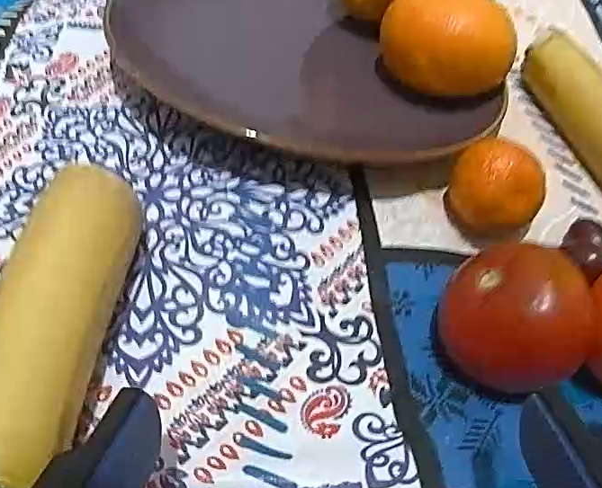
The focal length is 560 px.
Operator: Any idea how far the purple plate @ <233, 48> is from the patterned patchwork cloth @ <252, 299>? (Unit: centimetres) Roughly is fine. Leave out the unit.
Robot: 14
Operator: Given 34 cm, is the patterned patchwork cloth @ <252, 299> nearer the camera than that? True or false?
Robot: True.
Operator: Kindly provide the distance between the point at <534, 258> and the small mandarin @ <497, 185>. (Unit: centimetres) Roughly is fine. Leave out the unit.
Robot: 4
Operator: Compute the depth of the small mandarin @ <497, 185> in camera coordinates. (Unit: centimetres) Roughly is fine. Leave out the unit.
Robot: 19
Operator: Identify whichever of the point at <56, 406> and the purple plate @ <233, 48> lies farther from the camera.
Robot: purple plate @ <233, 48>
